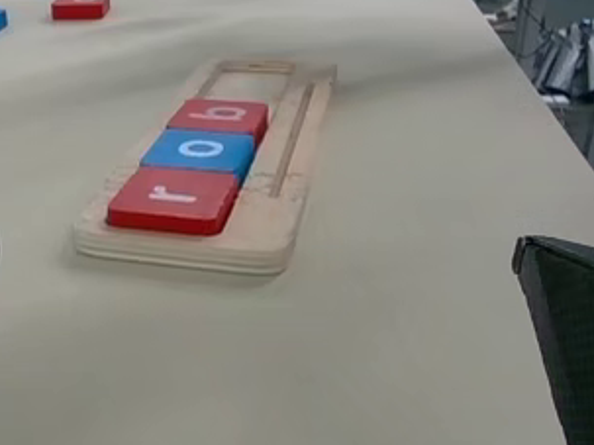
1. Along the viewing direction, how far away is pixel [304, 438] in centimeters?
15 cm
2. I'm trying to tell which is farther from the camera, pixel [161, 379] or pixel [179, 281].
pixel [179, 281]
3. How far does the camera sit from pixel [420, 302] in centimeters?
19 cm
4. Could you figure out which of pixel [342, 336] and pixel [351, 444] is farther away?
pixel [342, 336]
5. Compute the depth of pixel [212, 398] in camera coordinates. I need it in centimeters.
15 cm
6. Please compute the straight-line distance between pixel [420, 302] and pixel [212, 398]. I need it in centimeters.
6 cm
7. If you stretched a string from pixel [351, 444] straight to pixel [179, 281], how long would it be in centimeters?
7 cm
